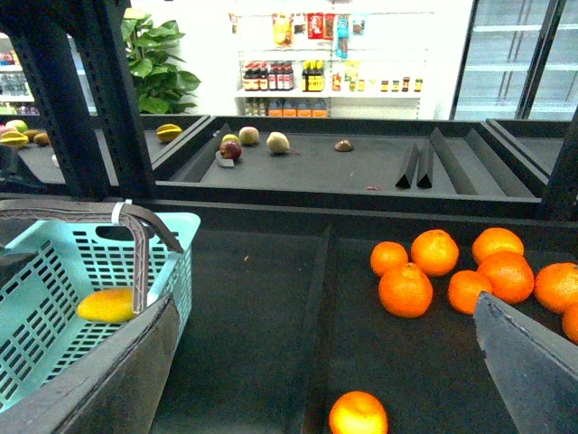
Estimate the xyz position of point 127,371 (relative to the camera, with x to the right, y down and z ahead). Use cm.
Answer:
(-3.4, 3.1, 7.5)

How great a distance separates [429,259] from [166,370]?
697mm

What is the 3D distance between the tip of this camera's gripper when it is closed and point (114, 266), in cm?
64.6

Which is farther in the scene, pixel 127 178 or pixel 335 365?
pixel 127 178

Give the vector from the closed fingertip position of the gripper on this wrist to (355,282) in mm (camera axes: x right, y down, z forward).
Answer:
(128, 104, 642)

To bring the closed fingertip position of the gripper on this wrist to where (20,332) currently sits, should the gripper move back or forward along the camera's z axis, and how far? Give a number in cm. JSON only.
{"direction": "forward", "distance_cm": 44.2}

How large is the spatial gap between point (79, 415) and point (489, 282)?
26.80 inches

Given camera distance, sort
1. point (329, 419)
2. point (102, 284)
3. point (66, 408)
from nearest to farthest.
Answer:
point (66, 408)
point (329, 419)
point (102, 284)

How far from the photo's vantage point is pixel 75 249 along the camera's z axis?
64.5cm

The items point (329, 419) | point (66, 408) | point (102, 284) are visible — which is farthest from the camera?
point (102, 284)

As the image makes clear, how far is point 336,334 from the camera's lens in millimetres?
631

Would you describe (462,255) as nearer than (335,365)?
No

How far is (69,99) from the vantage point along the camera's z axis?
820 mm

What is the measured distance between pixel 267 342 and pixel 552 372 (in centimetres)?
59.1

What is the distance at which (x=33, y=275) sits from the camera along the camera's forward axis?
582 millimetres

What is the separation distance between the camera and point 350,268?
0.784 m

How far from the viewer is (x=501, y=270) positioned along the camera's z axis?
638 mm

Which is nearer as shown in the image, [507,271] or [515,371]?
[515,371]

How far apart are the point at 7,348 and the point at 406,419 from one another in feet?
1.885

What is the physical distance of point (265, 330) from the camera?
65.2 cm

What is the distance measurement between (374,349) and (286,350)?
14.7 centimetres

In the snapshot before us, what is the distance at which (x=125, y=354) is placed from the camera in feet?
0.245

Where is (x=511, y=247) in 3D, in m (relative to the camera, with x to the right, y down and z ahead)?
(0.438, 0.051, 0.704)

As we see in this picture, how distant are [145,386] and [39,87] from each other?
35.96 inches

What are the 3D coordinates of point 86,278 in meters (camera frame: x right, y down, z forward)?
(-0.383, 0.107, 0.673)

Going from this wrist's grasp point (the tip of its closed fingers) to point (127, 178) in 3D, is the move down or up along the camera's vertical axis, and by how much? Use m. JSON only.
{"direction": "up", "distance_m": 0.129}

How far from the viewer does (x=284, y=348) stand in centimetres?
61.5
